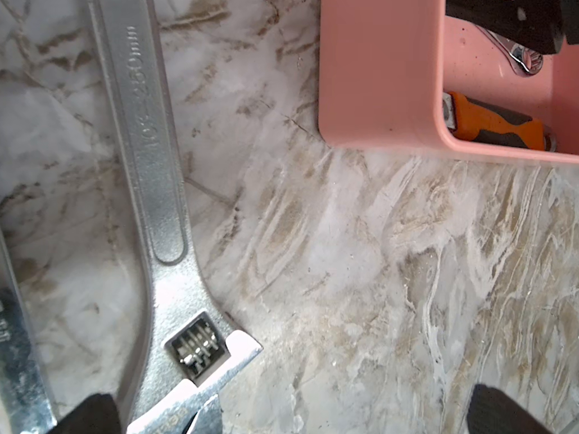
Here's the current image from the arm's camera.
Is the separation between the salmon-pink storage box seen at (399, 54) and the tool tip below 200 mm? Answer yes or no. Answer: yes
Is the separation between the wrench seen at (197, 349) and the tool tip below 100 mm? Answer yes or no. Answer: yes
